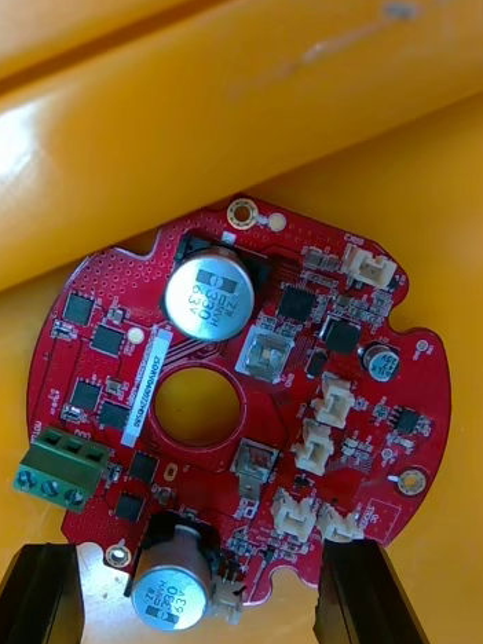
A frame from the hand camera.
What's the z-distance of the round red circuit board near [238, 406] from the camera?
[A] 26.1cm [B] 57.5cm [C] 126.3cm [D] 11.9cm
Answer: D
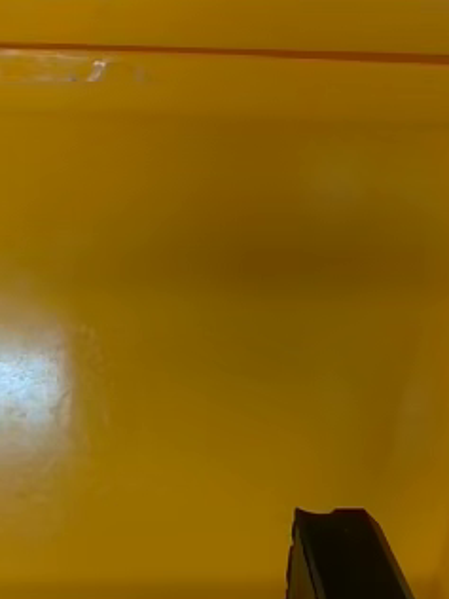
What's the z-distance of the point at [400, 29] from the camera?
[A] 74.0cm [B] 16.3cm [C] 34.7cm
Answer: B
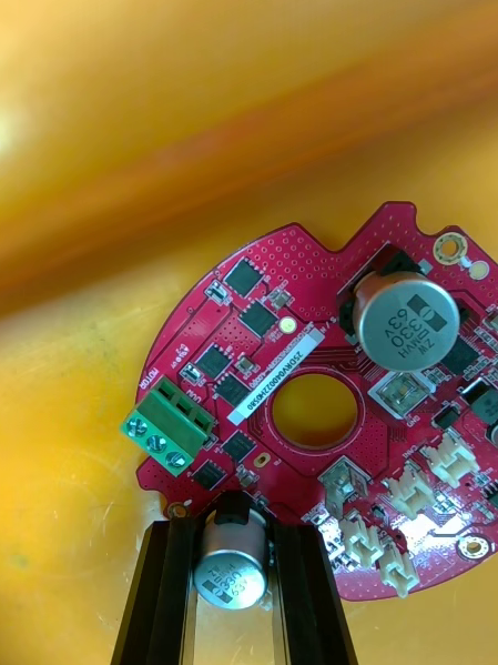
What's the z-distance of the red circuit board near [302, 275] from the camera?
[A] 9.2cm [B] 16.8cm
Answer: A
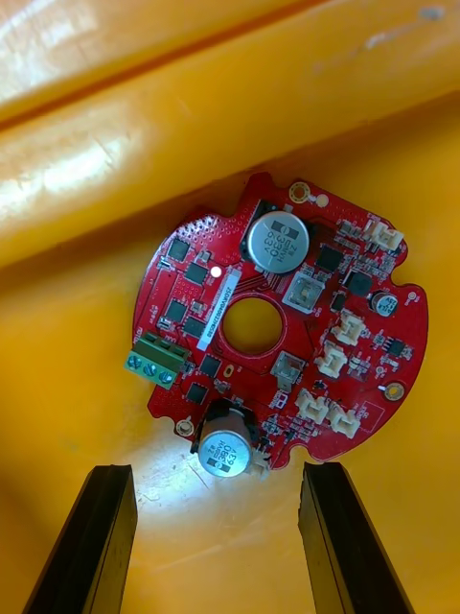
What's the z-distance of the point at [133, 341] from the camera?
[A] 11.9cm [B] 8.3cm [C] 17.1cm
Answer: A
